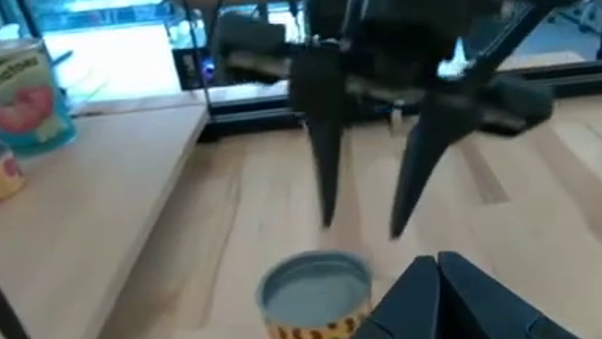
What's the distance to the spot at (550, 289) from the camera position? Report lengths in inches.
12.9

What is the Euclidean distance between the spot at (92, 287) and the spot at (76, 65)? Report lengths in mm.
3763

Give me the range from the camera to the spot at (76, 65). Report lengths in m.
3.760

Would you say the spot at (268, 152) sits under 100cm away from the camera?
Yes.

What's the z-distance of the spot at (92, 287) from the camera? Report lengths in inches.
13.3

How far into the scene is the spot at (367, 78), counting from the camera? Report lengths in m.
0.272

